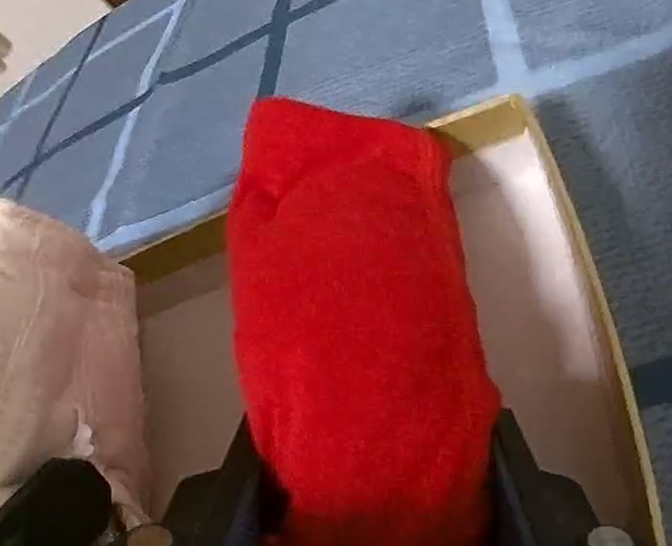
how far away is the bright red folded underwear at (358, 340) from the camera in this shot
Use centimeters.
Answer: 11.1 centimeters
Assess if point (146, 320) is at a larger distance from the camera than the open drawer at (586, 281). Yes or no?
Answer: yes
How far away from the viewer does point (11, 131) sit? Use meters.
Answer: 0.452 meters
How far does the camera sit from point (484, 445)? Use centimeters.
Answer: 9.9 centimeters
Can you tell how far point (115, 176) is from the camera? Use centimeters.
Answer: 29.7 centimeters
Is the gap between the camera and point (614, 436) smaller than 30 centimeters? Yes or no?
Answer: yes
